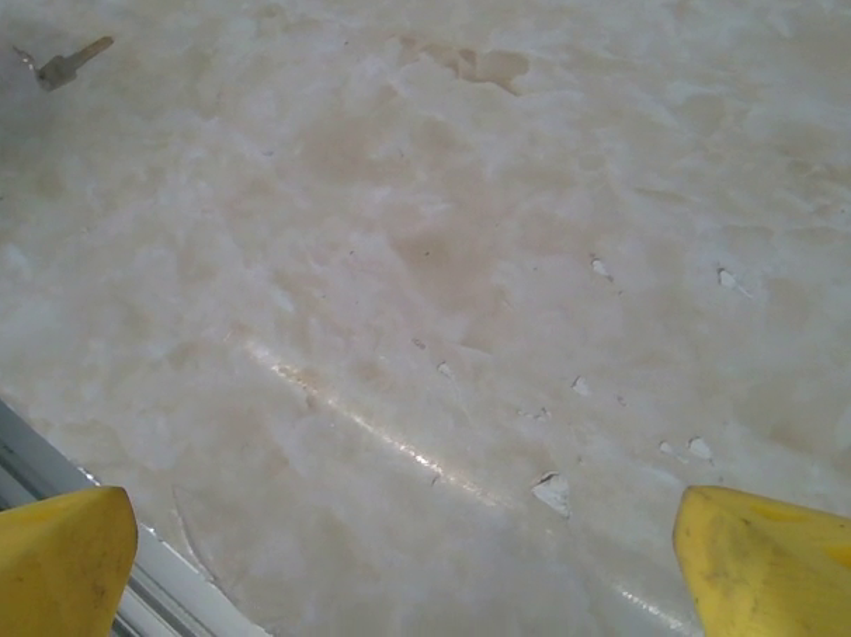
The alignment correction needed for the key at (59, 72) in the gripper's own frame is 21.8 cm to the left and 5.5 cm up.
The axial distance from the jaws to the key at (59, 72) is 31.1 cm.
